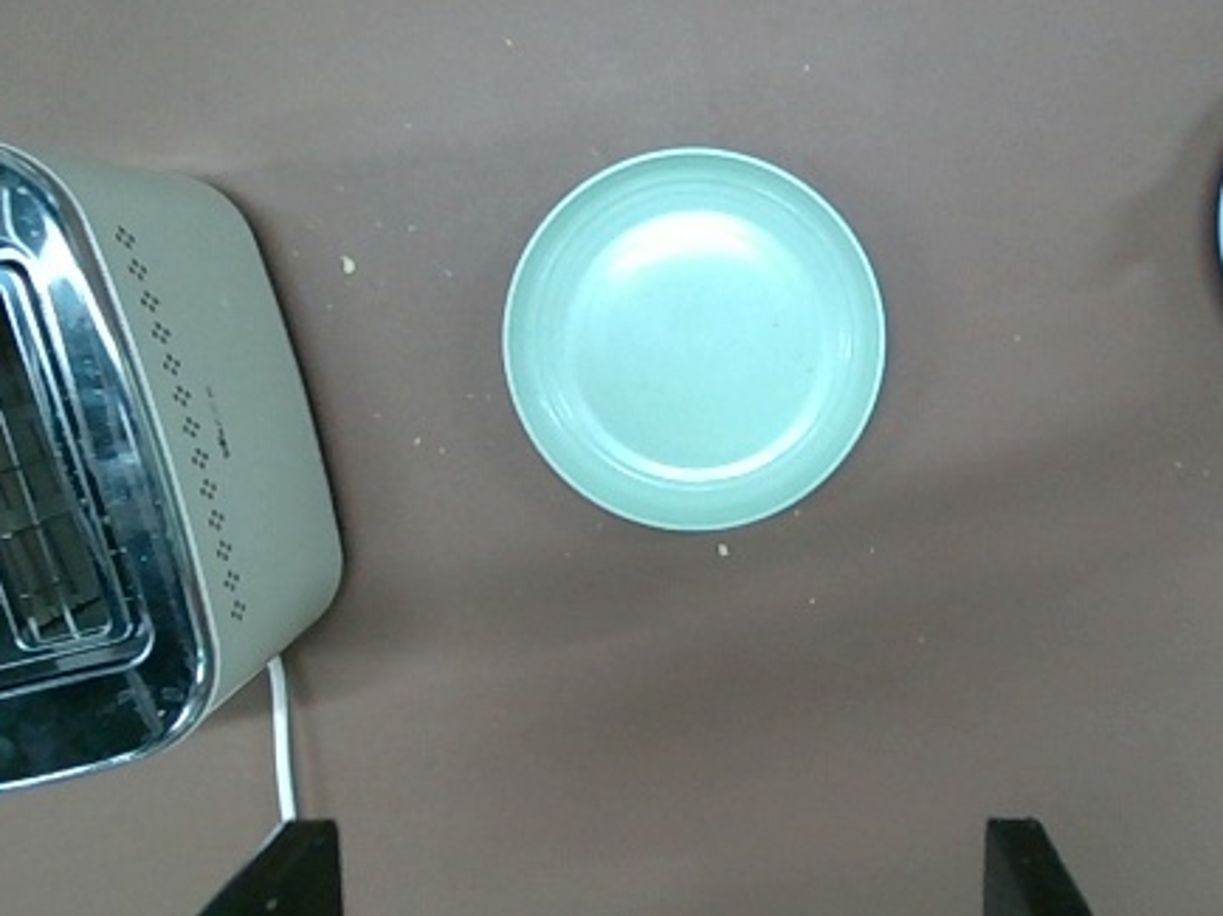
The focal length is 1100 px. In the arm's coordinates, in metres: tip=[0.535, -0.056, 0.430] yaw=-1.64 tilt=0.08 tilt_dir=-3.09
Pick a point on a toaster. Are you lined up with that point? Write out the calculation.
Toaster: at (71, 325)
Going straight down, the gripper lands at: (708, 408)
Gap right in the image ≈ -0.233 m
Gap up in the image ≈ 0.064 m
Image right, in the arm's axes = (cos(yaw), sin(yaw)) = (cos(-1.64), sin(-1.64)) = (-0.069, -0.998)
Image up, in the arm's axes = (-sin(yaw), cos(yaw)) = (0.998, -0.069)
Move = gap right * image right + gap up * image up = -0.233 * (-0.069, -0.998) + 0.064 * (0.998, -0.069) = (0.080, 0.228) m
Goal = tip + move = (0.535, -0.056) + (0.080, 0.228) = (0.615, 0.172) m
Distance to move = sqrt(0.080^2 + 0.228^2) = 0.242 m
Lined up (within 0.02 m)? 0.242 >= 0.02, so no
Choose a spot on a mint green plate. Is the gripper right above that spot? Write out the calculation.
Mint green plate: at (691, 331)
Going straight down, the gripper lands at: (708, 408)
Gap right in the image ≈ -0.008 m
Gap up in the image ≈ 0.042 m
Image right, in the arm's axes = (cos(yaw), sin(yaw)) = (cos(-1.64), sin(-1.64)) = (-0.069, -0.998)
Image up, in the arm's axes = (-sin(yaw), cos(yaw)) = (0.998, -0.069)
Move = gap right * image right + gap up * image up = -0.008 * (-0.069, -0.998) + 0.042 * (0.998, -0.069) = (0.042, 0.005) m
Goal = tip + move = (0.535, -0.056) + (0.042, 0.005) = (0.577, -0.051) m
Distance to move = sqrt(0.042^2 + 0.005^2) = 0.042 m
Lined up (within 0.02 m)? 0.042 >= 0.02, so no
